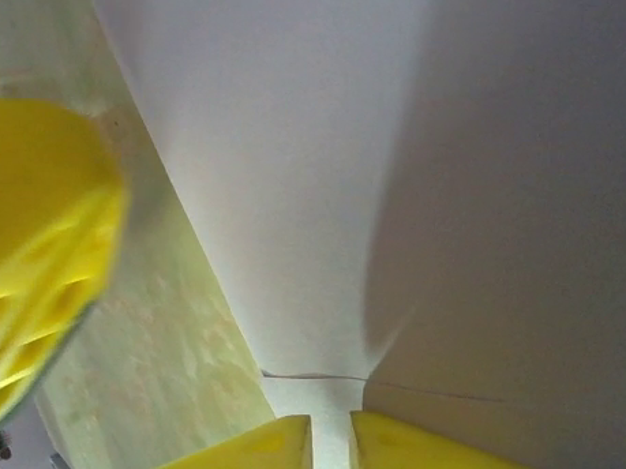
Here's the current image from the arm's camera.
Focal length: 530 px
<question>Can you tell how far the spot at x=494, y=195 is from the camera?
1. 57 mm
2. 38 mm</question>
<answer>1</answer>
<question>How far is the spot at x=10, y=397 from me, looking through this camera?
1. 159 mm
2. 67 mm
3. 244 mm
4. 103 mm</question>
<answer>4</answer>
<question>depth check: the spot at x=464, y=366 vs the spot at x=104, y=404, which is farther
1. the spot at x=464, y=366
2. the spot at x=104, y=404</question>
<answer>2</answer>
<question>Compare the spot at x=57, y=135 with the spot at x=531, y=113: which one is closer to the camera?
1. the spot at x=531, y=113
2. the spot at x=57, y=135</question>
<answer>1</answer>
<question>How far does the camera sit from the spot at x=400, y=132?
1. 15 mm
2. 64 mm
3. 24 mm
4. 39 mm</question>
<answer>2</answer>
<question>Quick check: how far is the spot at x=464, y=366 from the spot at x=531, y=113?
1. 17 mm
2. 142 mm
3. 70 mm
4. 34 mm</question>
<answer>4</answer>
